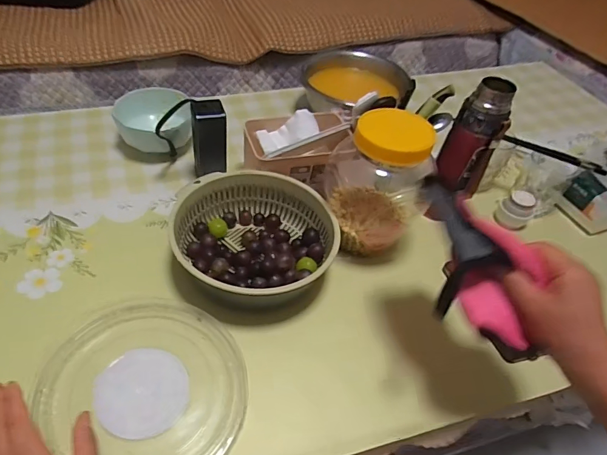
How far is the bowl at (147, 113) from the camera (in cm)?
74.5
